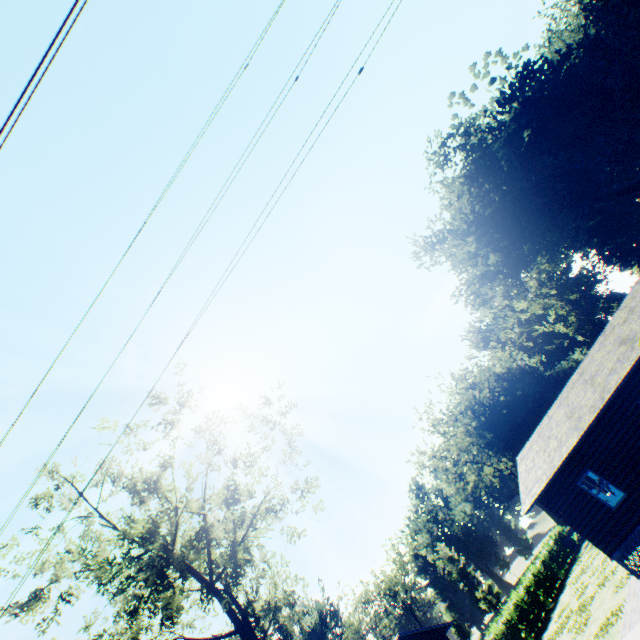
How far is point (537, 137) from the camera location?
32.6m

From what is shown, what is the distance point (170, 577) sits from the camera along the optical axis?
57.1 feet

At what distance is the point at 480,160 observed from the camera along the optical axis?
37.0m

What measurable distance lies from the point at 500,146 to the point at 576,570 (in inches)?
1607

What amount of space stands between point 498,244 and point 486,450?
26.1 metres

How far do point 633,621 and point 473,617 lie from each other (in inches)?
3564

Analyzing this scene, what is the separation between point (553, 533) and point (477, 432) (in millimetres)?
13254

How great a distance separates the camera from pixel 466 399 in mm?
39719

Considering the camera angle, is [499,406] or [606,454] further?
[499,406]

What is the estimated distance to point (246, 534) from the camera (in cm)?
1892

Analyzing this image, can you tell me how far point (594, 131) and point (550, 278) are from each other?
2250cm

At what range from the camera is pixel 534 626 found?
25578 millimetres

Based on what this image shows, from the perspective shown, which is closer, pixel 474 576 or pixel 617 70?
pixel 617 70

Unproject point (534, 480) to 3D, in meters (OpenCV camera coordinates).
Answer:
(11.78, 8.82, 17.58)

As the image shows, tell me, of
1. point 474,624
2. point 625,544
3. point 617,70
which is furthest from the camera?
point 474,624

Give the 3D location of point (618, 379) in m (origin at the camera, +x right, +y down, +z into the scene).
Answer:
(13.68, 2.73, 14.66)

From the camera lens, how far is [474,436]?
130 ft

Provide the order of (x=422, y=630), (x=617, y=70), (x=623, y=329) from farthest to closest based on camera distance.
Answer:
(x=617, y=70) > (x=422, y=630) > (x=623, y=329)

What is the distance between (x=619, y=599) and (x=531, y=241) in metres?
34.8

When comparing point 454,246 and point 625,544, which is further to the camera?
point 454,246

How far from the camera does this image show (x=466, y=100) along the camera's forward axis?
38.6 meters

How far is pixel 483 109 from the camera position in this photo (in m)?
38.2

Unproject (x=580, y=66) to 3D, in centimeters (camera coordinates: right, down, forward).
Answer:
(2620, -2550, 3219)
